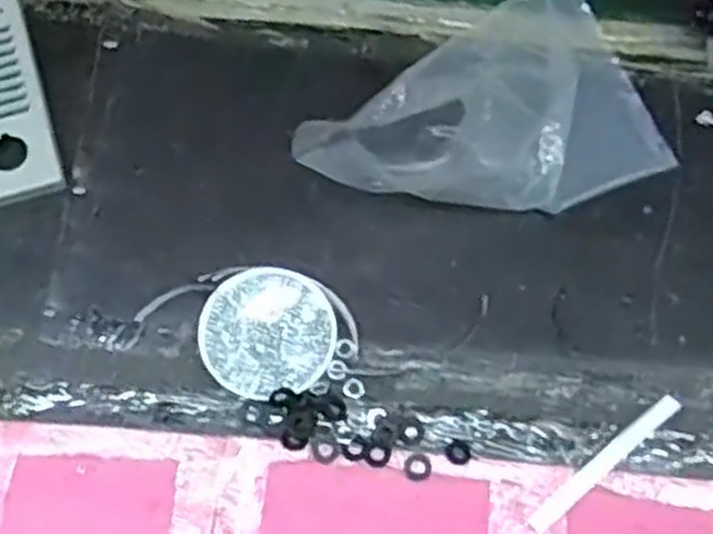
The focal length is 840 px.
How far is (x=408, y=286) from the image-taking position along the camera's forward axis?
2.142 feet

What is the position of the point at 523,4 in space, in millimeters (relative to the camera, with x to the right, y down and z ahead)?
(147, -232, 736)

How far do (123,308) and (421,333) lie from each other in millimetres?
228

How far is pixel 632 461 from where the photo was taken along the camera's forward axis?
1.988 ft

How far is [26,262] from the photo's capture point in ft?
2.126

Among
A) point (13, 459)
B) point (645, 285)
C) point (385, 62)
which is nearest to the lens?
point (13, 459)

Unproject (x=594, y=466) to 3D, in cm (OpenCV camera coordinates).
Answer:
(17.2, 14.4, 60.1)

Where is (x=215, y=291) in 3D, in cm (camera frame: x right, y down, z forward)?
(-10.6, 1.8, 63.3)

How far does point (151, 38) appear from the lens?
28.32 inches

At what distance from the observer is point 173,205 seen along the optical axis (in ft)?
2.192

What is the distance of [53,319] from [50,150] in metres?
0.142

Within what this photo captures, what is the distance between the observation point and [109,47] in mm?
715

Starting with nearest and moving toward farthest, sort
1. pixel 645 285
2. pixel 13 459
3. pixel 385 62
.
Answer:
pixel 13 459 → pixel 645 285 → pixel 385 62

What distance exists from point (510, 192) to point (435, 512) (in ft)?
0.809

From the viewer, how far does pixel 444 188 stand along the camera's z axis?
659 mm

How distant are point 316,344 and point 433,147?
0.179 metres

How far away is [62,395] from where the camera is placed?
0.615 metres

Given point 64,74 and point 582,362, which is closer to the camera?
point 582,362

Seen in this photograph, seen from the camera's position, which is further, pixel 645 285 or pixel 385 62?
pixel 385 62

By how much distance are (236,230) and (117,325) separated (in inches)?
4.60

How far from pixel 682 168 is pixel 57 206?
511 mm

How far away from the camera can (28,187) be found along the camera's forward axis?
665 mm
